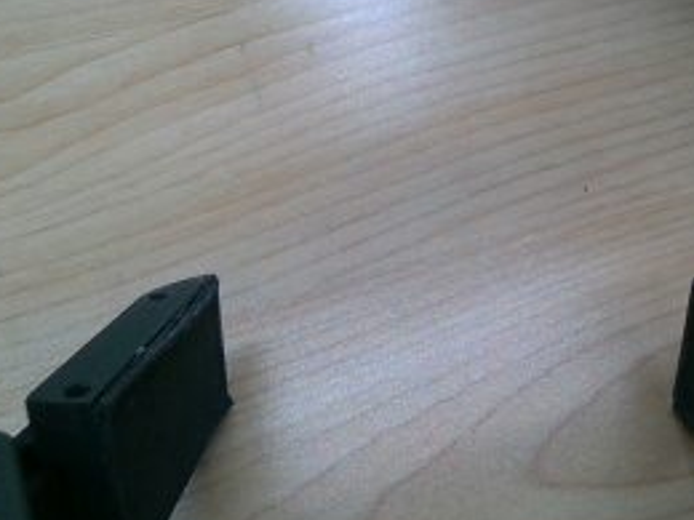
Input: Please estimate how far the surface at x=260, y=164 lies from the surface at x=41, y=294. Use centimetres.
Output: 5.1 centimeters
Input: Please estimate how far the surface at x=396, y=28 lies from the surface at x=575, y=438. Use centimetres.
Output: 10.9 centimeters
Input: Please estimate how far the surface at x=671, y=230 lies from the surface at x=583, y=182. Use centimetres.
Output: 2.1 centimeters
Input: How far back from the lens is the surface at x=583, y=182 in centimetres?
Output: 12.1 centimeters
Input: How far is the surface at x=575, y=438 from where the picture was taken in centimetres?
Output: 9.5 centimeters
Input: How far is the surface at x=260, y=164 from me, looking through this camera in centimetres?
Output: 13.1 centimeters
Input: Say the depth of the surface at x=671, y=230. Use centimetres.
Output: 11.4 centimeters
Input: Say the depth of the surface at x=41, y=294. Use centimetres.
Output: 11.8 centimeters
